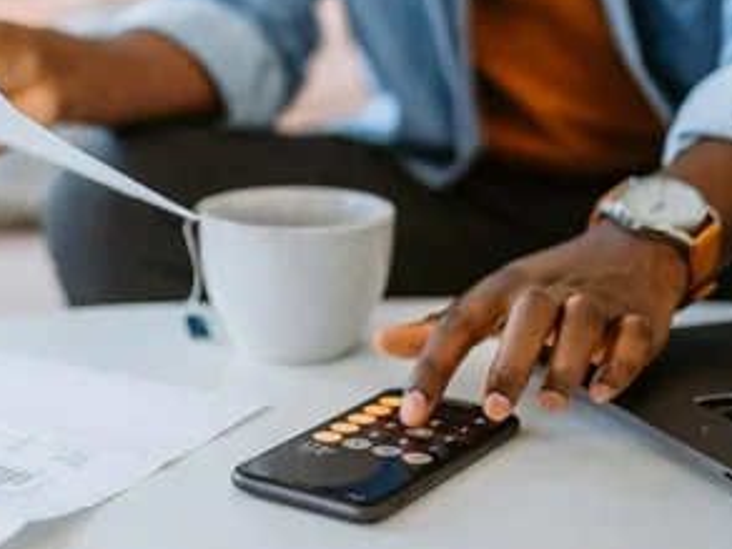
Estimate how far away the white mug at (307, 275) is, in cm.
75.0
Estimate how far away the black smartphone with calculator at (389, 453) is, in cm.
60.8
